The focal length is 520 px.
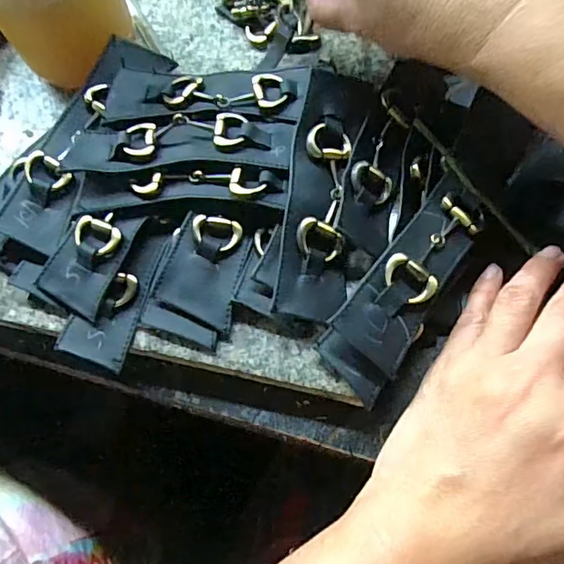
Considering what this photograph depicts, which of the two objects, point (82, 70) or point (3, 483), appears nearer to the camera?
point (82, 70)

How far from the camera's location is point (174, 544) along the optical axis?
1.585 feet

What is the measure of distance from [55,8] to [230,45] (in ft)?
0.348

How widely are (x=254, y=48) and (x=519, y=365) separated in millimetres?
248

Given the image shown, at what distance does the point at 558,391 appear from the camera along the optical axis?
0.210 m

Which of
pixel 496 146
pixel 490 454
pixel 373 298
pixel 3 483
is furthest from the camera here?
pixel 3 483

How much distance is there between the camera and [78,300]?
270mm

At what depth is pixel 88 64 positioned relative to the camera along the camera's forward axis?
12.39 inches

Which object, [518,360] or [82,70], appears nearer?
[518,360]

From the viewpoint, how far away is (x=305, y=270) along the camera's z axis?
0.255 m

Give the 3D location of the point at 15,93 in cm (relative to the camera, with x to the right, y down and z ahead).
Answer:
(-17.5, -12.4, 34.3)

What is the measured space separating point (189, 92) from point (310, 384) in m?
0.171

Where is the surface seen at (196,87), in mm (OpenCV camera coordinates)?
(-48, -109, 292)

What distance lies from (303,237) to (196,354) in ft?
0.264

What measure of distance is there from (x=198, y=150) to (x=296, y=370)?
125 millimetres

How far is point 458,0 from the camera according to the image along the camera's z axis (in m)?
0.214

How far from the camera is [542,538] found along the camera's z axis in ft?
0.659

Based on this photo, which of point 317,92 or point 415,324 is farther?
point 317,92

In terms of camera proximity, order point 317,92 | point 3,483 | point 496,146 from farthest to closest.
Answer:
point 3,483 > point 496,146 > point 317,92

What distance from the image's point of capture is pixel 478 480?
8.25 inches

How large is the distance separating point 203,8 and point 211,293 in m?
0.213

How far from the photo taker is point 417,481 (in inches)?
8.74

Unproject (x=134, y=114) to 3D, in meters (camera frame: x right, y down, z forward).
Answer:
(-0.084, -0.095, 0.295)
